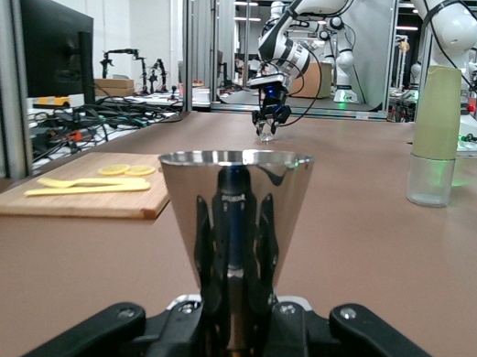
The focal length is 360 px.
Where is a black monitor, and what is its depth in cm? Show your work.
Pixel: (57, 32)
Edges: (55, 2), (57, 95)
Apparent span = √((57 − 55)² + (95 − 2)²) = 93 px
Real span ≈ 31.8 cm
Depth = focal length × real span ÷ apparent span = 360 × 31.8 ÷ 93 = 123.1 cm
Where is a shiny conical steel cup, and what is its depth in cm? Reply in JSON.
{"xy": [236, 200], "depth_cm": 8.4}
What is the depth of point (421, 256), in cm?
42.6
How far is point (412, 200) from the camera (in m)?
0.614
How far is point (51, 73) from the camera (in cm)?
119.5
